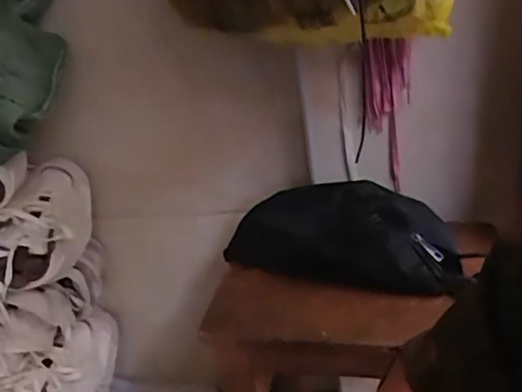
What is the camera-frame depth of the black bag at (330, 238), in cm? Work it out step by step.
Edge pixels: (228, 242), (466, 280)
Physical size across the line of sight ≈ 29.1 cm
Size in pixels = √((466 - 228)² + (280 - 242)²) = 241 px
Focal length ≈ 580 px
Depth = focal length · physical size / size in pixels = 580 · 29.1 / 241 = 70.0 cm
